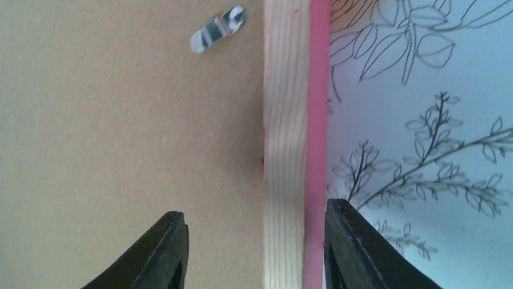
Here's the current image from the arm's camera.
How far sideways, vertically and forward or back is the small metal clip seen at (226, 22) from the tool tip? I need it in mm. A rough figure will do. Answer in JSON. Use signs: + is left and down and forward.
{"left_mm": 6, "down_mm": -54, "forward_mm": 45}
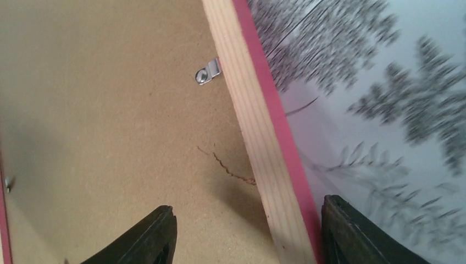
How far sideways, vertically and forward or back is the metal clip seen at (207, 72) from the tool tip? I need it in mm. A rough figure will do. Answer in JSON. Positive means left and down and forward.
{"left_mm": 16, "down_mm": -48, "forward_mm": 49}
